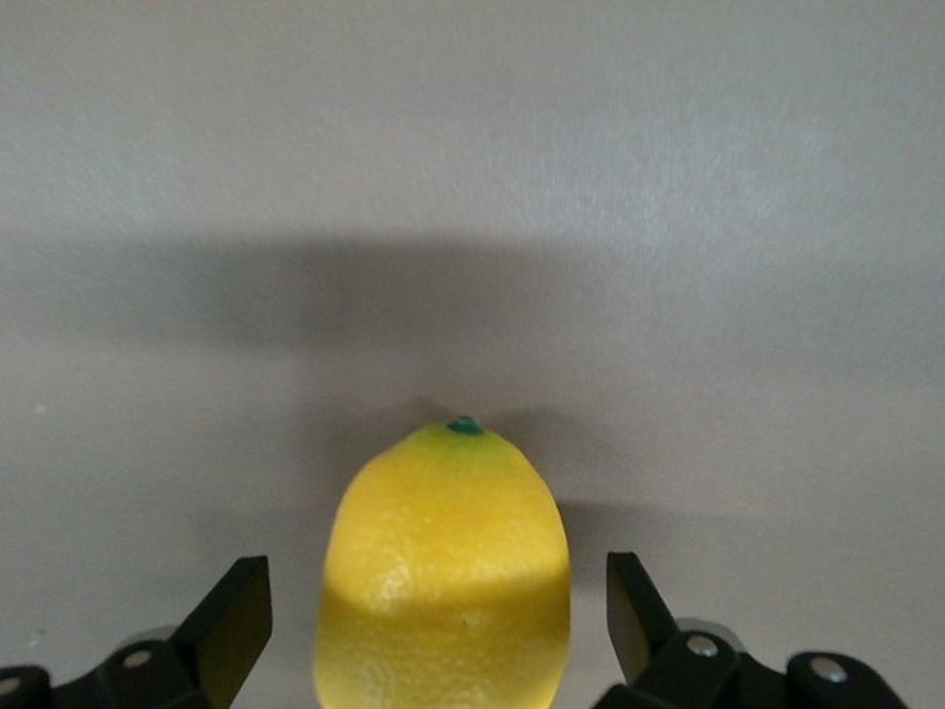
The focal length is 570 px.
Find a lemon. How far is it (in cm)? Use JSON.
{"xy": [445, 609], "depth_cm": 11.7}
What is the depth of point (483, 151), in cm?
15.1
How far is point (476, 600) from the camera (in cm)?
11.8
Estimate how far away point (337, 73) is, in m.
0.15
